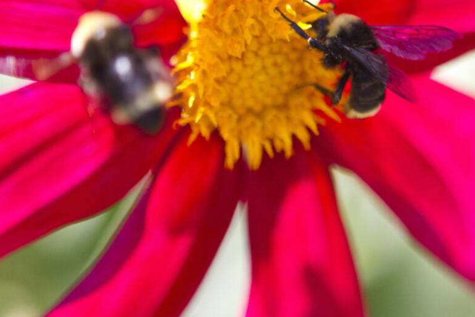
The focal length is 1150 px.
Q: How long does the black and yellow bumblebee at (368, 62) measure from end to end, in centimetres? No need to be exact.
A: 2 centimeters
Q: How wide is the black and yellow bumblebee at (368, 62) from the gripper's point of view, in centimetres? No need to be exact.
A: 1 centimeter
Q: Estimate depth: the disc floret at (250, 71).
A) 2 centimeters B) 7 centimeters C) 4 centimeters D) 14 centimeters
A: D) 14 centimeters
